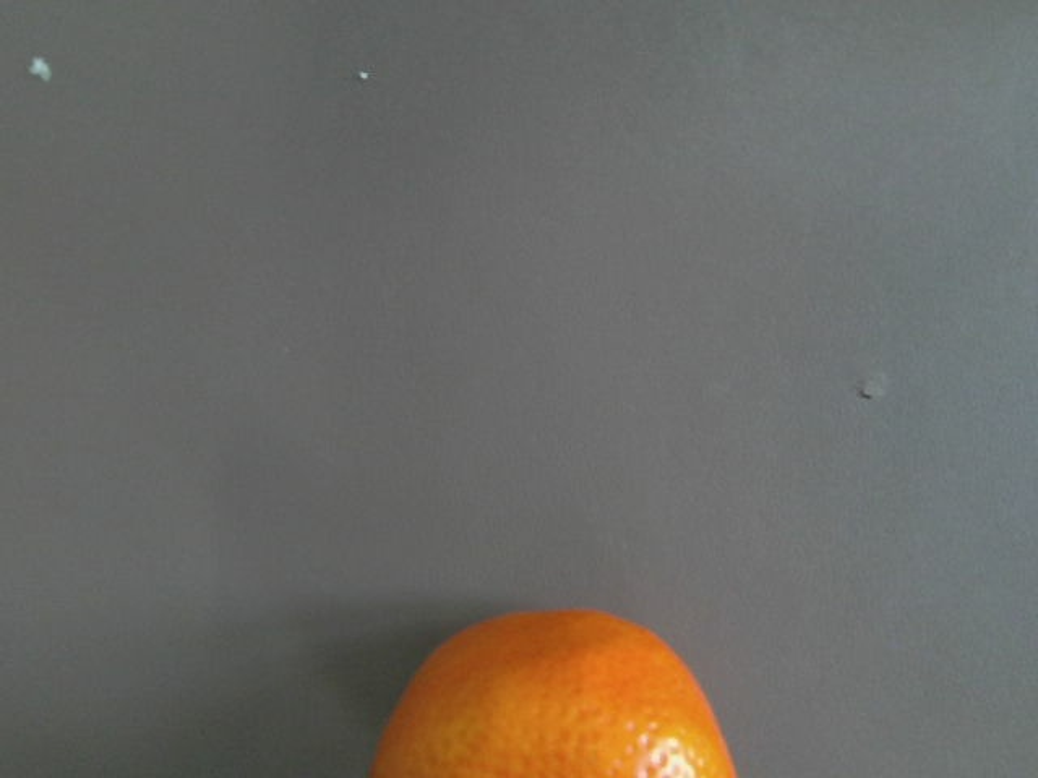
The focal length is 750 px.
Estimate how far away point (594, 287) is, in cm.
17.9
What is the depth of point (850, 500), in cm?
17.2
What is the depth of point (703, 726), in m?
0.135
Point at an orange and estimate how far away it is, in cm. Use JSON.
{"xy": [549, 692], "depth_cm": 12.9}
